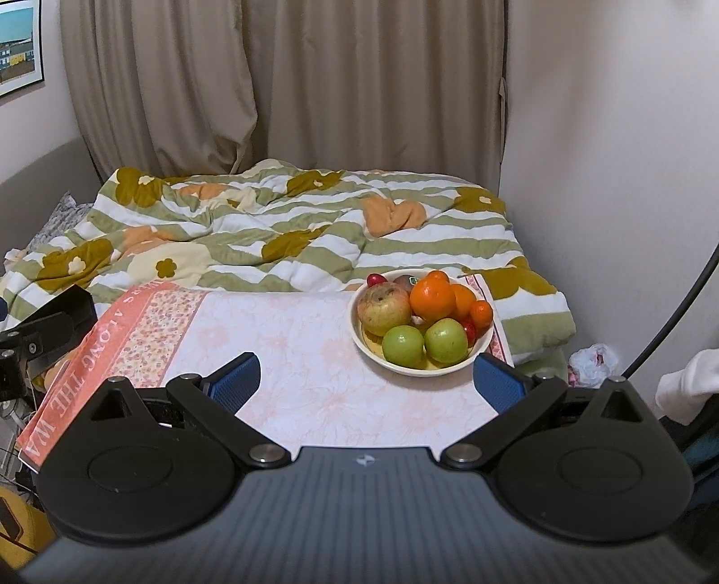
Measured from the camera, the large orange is 40.6 centimetres away.
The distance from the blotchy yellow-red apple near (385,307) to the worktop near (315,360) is 11.6 centimetres.
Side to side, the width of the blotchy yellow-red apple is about 7.0 centimetres.
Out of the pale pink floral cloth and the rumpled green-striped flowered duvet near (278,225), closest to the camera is the pale pink floral cloth.
